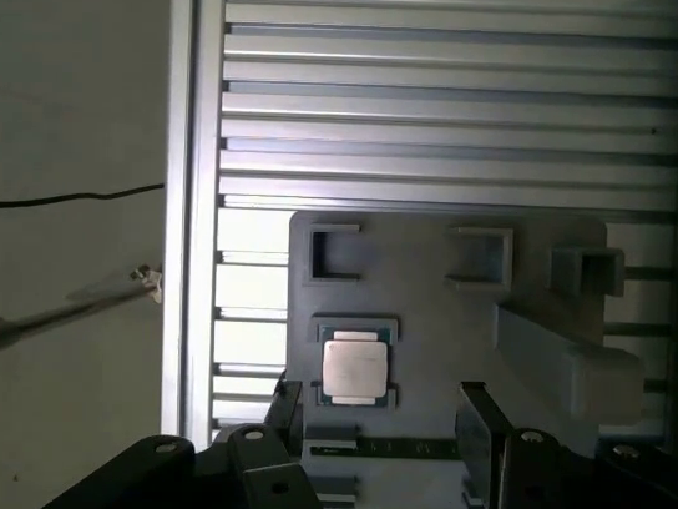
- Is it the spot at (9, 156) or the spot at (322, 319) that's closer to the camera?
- the spot at (322, 319)
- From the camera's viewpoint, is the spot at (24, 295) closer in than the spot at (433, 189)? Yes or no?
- no
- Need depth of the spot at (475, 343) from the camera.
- 33.8 cm
